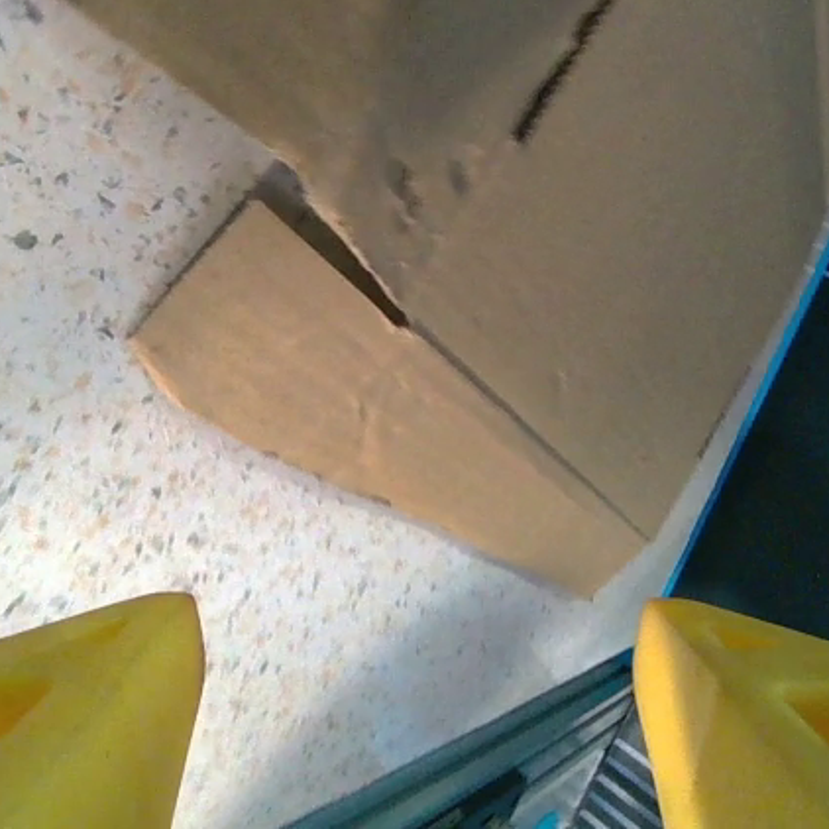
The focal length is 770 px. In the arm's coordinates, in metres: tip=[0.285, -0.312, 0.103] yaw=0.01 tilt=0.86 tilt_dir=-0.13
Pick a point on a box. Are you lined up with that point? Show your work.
Box: pixel (570, 116)
Spot straight below the gripper: (57, 366)
Error right in the picture ~ 0.131 m
Error up in the picture ~ 0.024 m
Picture right, in the arm's axes = (cos(yaw), sin(yaw)) = (cos(0.01), sin(0.01)) = (1.000, 0.010)
Picture up, in the arm's axes = (-sin(yaw), cos(yaw)) = (-0.010, 1.000)
Move = error right * picture right + error up * picture up = 0.131 * (1.000, 0.010) + 0.024 * (-0.010, 1.000) = (0.131, 0.025) m
Target = tip + move = (0.285, -0.312) + (0.131, 0.025) = (0.416, -0.287) m
Length of the move = sqrt(0.131**2 + 0.025**2) = 0.133 m
Lined up (within 0.02 m)? 0.133 >= 0.02, so no
